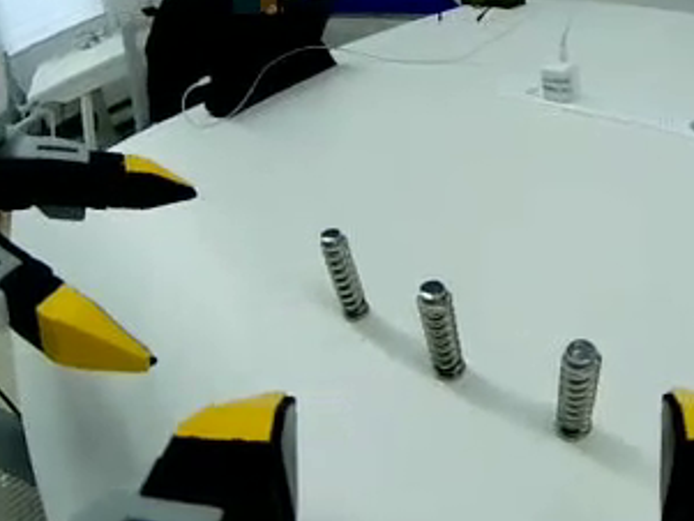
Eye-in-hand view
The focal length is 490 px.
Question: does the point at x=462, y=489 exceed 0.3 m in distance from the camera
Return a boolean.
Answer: false

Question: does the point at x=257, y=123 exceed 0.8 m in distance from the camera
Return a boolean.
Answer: false

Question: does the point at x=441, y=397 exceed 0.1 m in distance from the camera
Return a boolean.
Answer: true

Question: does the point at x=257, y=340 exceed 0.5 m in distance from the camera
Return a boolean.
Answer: false

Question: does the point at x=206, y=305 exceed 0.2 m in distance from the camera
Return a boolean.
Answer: true

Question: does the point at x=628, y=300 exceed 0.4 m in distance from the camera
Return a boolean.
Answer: false

